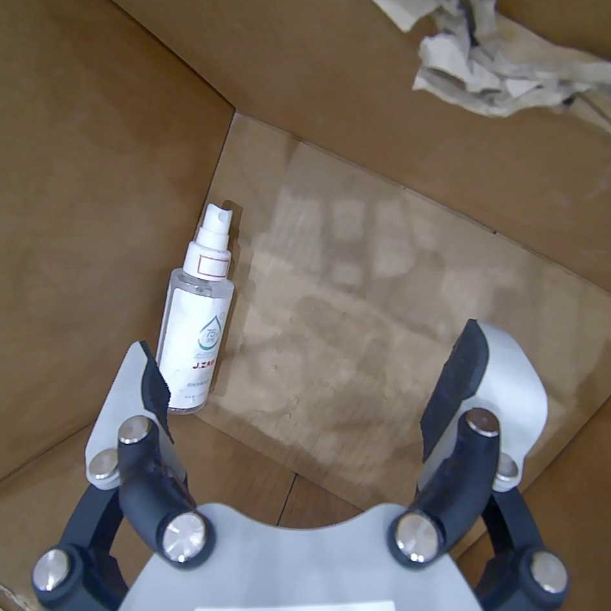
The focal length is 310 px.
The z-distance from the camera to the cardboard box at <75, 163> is 11.3 centimeters.
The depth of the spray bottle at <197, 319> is 19.3 centimeters.
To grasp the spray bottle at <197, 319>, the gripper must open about 4.0 centimeters.
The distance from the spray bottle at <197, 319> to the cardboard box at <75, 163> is 10.3 centimeters.
